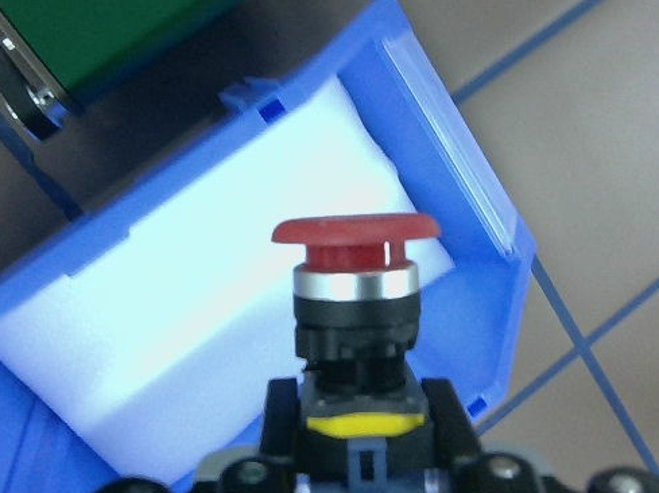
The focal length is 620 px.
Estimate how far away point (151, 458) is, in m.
0.411
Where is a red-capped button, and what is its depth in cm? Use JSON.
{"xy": [344, 244], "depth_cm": 14.4}
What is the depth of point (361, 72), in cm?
38.3
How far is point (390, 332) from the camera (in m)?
0.141
